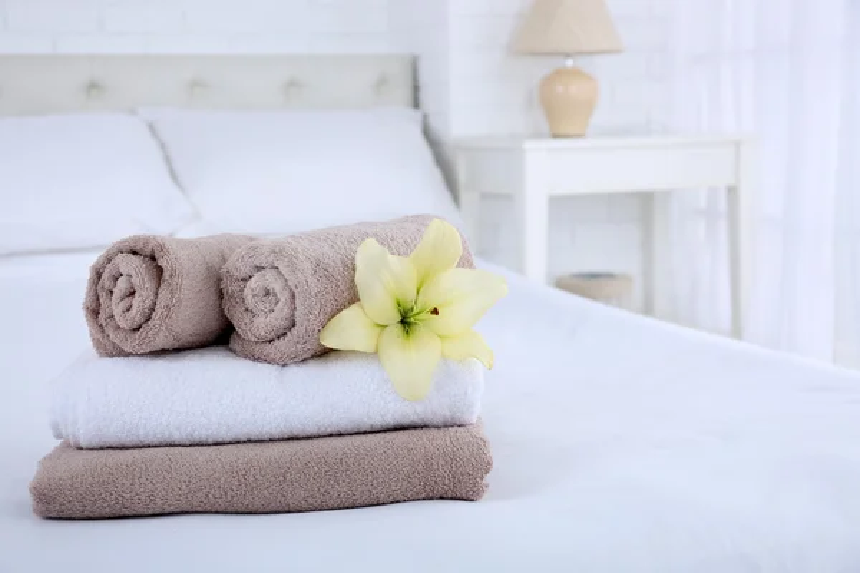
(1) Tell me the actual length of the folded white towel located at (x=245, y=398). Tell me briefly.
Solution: I make the folded white towel located at (x=245, y=398) about 0.33m.
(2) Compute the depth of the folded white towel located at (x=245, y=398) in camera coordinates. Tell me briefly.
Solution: About 1.30m.
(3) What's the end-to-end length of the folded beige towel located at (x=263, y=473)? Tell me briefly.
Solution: 0.35m, roughly.
